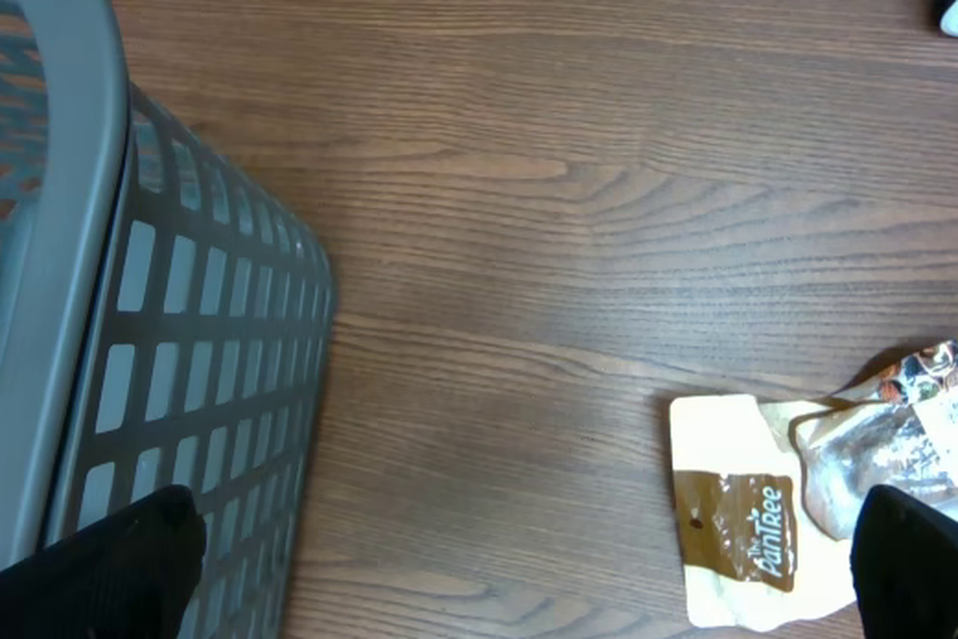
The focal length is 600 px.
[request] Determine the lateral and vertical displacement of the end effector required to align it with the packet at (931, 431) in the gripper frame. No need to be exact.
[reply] It's 24 centimetres right and 14 centimetres down in the gripper's frame.
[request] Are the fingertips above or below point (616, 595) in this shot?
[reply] The fingertips appear above point (616, 595) in the shot.
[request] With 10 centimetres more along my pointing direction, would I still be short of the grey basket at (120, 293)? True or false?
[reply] false
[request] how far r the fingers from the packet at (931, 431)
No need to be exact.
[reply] It's 34 centimetres.
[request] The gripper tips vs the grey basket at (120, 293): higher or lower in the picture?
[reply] The gripper tips are lower in the picture.
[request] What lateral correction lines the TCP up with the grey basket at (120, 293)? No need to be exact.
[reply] About 10 centimetres left.
